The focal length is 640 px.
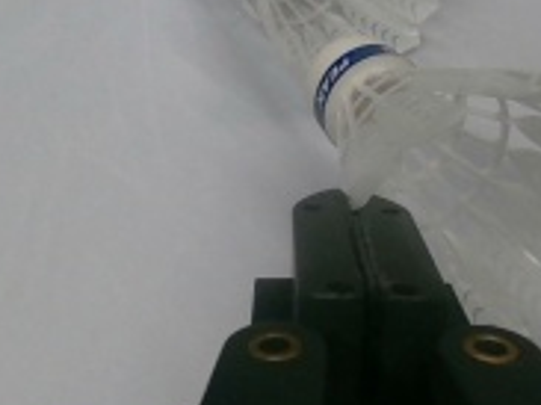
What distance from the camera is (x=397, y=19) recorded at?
204mm

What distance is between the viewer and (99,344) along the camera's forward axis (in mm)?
180

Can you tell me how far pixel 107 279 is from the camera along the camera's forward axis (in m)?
0.19

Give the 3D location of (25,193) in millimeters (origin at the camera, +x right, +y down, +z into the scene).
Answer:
(-80, -3, 212)

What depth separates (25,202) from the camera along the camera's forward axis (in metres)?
0.21

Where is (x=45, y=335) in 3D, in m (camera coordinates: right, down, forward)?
(-0.064, 0.038, 0.185)

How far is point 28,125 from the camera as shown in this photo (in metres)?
0.23

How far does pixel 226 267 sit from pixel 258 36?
87mm

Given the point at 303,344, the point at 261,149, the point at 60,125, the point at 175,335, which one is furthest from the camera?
the point at 60,125

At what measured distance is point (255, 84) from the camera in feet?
0.71

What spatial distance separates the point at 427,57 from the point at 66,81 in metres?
0.13

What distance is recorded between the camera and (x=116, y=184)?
20.6 centimetres

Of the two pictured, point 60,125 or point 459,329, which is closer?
point 459,329

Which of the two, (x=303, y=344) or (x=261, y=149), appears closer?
(x=303, y=344)

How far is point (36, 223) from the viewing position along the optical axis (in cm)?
20.5

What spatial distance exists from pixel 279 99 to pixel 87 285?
8.4 centimetres

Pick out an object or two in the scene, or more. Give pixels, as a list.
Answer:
- white feathered shuttlecock (495, 167)

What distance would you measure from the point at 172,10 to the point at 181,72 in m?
0.03
